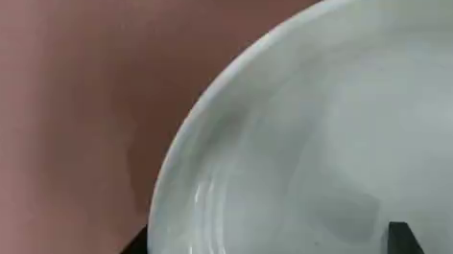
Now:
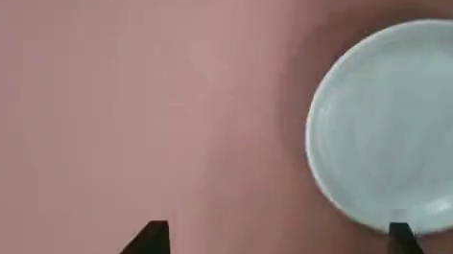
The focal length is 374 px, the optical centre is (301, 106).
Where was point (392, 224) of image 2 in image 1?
on the gripper
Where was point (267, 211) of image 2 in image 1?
out of view
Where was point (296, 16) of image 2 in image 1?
out of view
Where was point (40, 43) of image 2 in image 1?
out of view
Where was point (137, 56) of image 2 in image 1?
out of view
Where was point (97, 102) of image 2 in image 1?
out of view
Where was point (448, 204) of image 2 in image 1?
out of view
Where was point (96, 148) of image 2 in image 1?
out of view
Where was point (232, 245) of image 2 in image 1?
out of view
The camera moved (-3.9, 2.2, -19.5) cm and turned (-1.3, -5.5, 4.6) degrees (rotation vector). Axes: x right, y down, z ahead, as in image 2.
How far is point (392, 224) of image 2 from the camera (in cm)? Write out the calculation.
Match in image 1: it moves with the camera, so can't triangulate
Estimated depth: about 13.4 cm
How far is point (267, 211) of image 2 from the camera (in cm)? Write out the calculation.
Match in image 1: out of view, so can't triangulate
Estimated depth: about 38.6 cm
